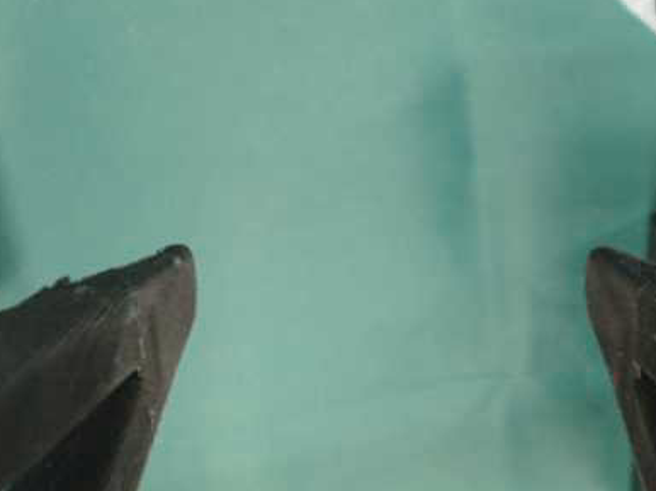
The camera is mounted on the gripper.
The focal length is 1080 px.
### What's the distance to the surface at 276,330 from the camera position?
Approximately 41.3 cm

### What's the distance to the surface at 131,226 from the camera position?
Approximately 39.3 cm

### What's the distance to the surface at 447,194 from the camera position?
Approximately 39.5 cm

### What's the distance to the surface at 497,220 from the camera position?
Approximately 40.0 cm

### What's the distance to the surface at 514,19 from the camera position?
Approximately 37.1 cm

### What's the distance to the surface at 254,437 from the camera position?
Approximately 43.2 cm

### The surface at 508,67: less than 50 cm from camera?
Yes

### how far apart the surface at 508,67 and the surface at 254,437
Approximately 17.6 cm

